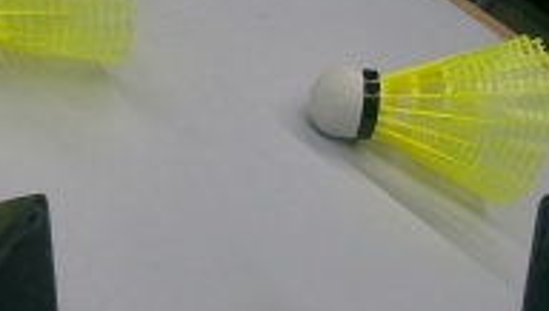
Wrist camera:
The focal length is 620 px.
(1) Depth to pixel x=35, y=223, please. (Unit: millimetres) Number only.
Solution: 86
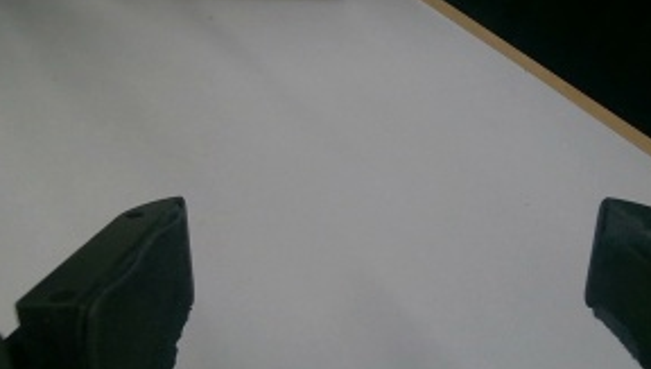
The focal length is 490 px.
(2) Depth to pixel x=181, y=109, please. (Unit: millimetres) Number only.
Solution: 260
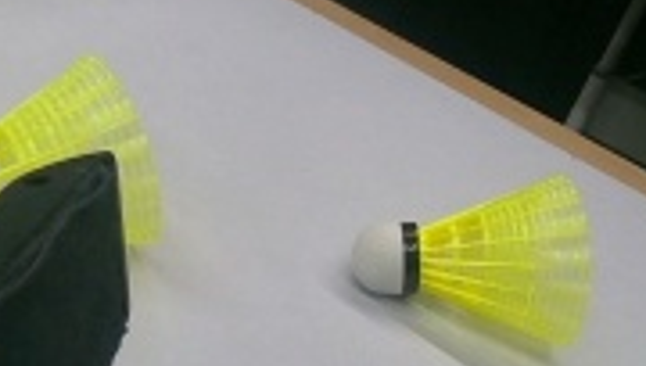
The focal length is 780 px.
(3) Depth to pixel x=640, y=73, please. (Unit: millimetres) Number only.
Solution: 1678
